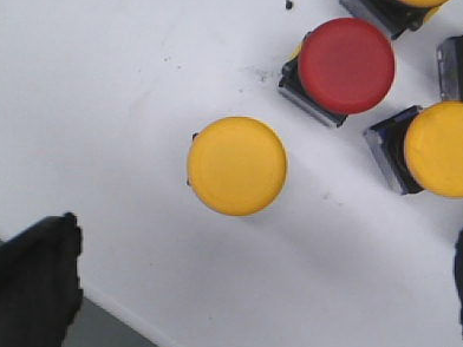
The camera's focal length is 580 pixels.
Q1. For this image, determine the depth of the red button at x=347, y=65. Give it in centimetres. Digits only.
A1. 22.4

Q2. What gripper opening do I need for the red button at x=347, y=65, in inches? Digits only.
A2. 1.5

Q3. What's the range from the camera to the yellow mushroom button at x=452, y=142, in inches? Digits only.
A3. 8.9

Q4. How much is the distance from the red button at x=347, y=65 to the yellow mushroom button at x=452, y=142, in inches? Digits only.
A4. 2.0

